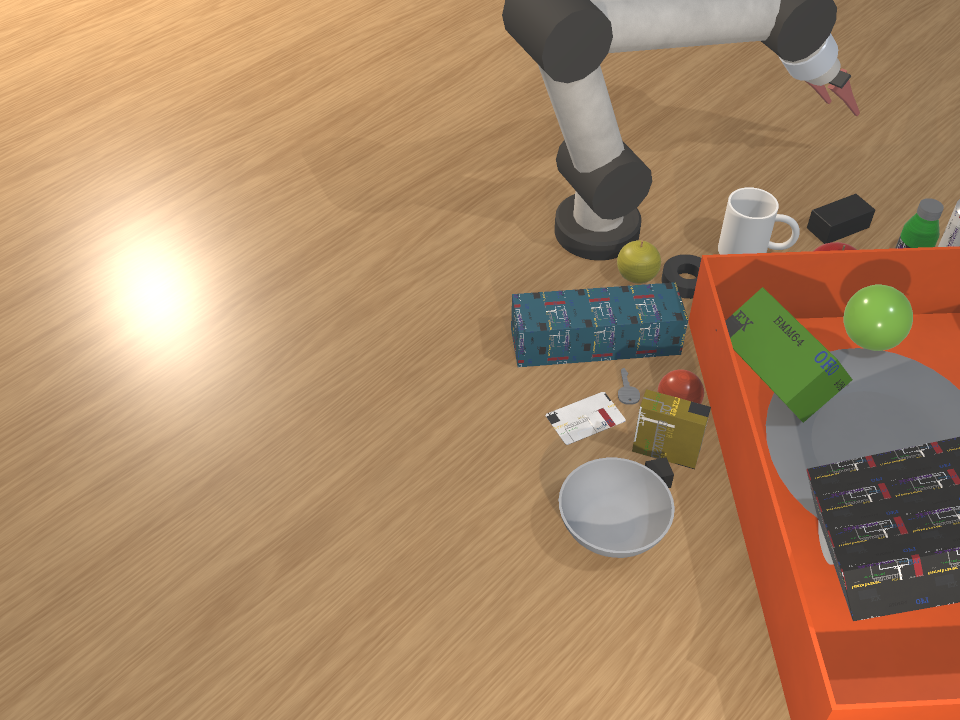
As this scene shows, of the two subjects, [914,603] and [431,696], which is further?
[431,696]

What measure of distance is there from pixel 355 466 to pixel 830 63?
861 millimetres

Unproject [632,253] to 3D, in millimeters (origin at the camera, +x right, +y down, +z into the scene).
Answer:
(208, -145, 1450)

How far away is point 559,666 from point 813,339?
468mm

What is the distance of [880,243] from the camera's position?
1543mm

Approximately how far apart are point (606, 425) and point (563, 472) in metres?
0.091

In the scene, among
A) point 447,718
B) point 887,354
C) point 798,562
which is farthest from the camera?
point 887,354

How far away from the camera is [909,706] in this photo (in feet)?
3.103

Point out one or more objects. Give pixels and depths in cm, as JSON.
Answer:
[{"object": "key", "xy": [628, 391], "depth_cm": 134.7}, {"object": "card", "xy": [585, 418], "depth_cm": 132.1}]

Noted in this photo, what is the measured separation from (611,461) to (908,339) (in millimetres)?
478

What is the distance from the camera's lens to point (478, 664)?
1.101 m

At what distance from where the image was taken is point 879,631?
1123mm

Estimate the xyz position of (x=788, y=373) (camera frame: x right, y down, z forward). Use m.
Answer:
(0.353, 0.015, 1.219)

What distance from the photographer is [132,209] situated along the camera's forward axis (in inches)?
62.69

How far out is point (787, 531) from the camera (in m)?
1.207

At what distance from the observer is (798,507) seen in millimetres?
1229

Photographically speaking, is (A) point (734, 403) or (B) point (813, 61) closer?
(A) point (734, 403)

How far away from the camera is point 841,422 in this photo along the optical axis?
127.5 cm
